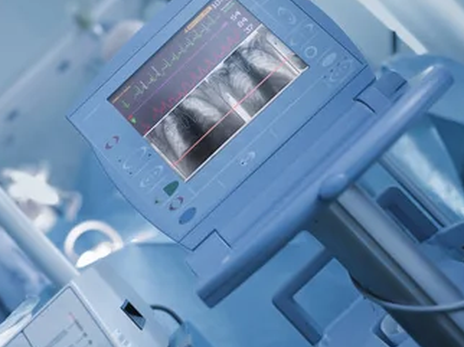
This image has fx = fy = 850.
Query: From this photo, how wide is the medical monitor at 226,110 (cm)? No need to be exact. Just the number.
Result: 31
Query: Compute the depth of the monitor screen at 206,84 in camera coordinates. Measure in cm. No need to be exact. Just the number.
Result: 98
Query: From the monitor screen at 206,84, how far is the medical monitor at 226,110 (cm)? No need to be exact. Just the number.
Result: 4
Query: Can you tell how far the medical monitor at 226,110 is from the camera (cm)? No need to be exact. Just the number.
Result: 96
